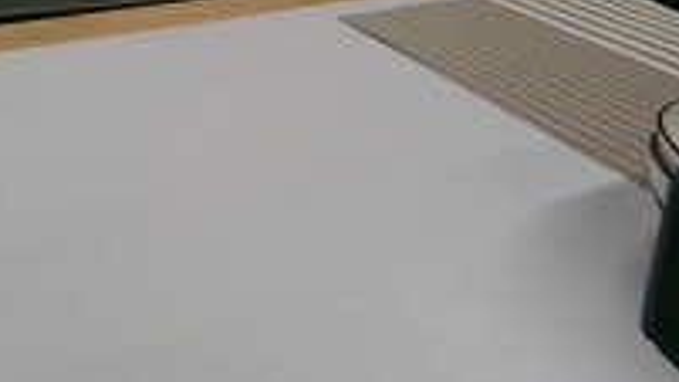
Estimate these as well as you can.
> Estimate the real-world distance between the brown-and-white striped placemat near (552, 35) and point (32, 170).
40.0 centimetres
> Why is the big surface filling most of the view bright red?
It isn't red; it's pale grey or white.
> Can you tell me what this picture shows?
It shows a mostly bare, pale surface with a striped mat towards the upper right and a partly visible dark and whitish object at the right edge.
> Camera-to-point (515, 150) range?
40.8 centimetres
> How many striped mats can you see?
There is one striped mat in view.
